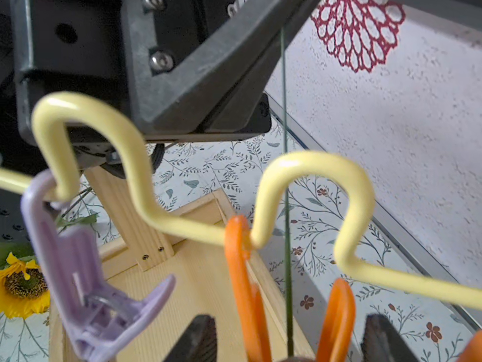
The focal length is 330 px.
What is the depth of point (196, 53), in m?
0.11
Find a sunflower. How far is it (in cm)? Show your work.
Location: (19, 296)
Opposite edges: (7, 267), (22, 317)
Size in pixels = sqrt((22 - 7)^2 + (317 - 267)^2) = 52 px
Physical size ≈ 7.0 cm
Distance = focal length * physical size / size in pixels = 330 * 7.0 / 52 = 44.4 cm
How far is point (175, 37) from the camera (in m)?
0.12
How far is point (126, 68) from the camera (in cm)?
12.6
